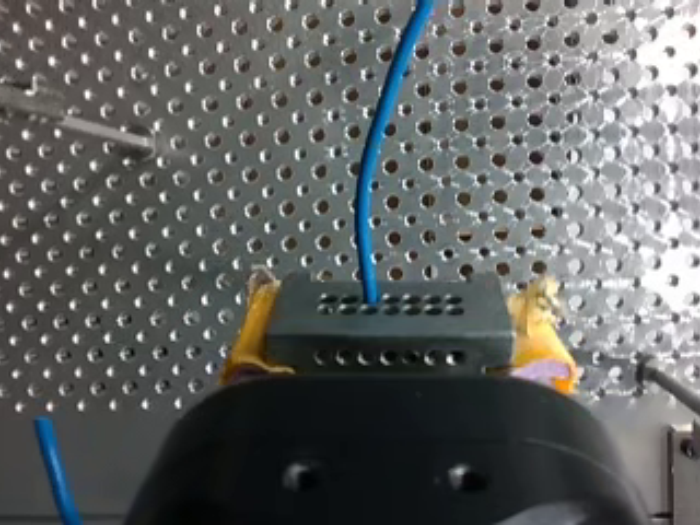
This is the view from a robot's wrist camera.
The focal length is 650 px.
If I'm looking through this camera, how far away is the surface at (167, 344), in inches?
15.4 in.

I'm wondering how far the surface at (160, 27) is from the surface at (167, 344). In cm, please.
18.0 cm.

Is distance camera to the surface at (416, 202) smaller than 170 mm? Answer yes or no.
No.

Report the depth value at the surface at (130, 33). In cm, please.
38.1 cm.

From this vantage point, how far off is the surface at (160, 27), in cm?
37.8 cm.

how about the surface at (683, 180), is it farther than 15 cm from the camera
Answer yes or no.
Yes.

